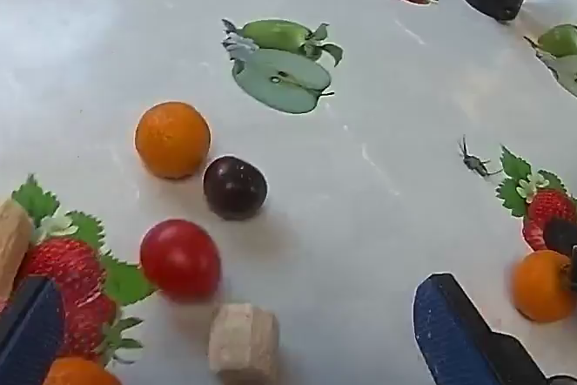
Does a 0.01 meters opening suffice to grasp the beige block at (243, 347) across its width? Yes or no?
No.
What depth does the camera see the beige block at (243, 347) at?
174 millimeters.
